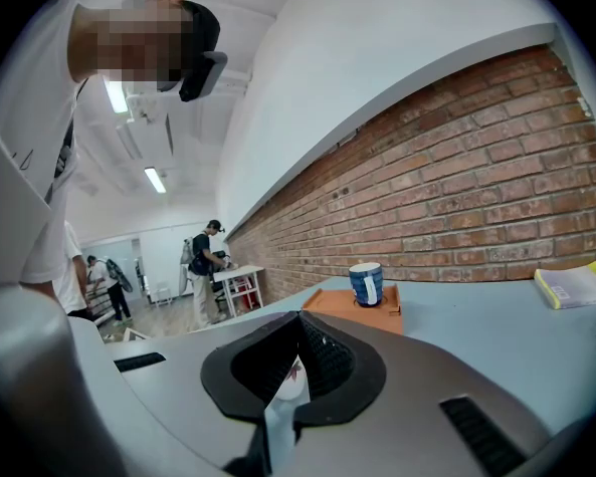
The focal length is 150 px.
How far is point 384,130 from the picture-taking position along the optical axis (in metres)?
0.483

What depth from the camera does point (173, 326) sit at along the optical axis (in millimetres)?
2055

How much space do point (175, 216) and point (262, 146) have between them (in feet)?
13.119

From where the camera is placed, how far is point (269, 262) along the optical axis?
65.62 inches

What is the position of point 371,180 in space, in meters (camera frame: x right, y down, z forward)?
(0.312, -0.248, 0.589)

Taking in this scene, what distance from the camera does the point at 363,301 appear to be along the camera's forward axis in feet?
1.029

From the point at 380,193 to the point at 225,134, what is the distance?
2882 millimetres

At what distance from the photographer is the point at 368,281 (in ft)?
0.960

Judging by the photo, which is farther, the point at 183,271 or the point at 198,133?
the point at 198,133

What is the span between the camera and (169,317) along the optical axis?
8.030 feet

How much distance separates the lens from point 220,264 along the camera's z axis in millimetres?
1996

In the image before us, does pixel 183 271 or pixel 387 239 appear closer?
pixel 387 239

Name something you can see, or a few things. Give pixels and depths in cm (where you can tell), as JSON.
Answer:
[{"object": "yellow book", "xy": [573, 284]}, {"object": "blue cup", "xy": [366, 282], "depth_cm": 29.4}, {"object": "white cup", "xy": [289, 377]}, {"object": "tray", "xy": [343, 307], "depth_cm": 33.8}]

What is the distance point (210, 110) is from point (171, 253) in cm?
366.3

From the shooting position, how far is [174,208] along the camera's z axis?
11.596 ft

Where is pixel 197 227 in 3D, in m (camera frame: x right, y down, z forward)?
(-2.814, -0.312, 3.790)

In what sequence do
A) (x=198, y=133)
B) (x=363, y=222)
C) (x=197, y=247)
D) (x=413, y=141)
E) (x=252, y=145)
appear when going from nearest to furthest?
(x=413, y=141)
(x=363, y=222)
(x=252, y=145)
(x=197, y=247)
(x=198, y=133)

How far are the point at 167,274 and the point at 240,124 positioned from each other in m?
4.223
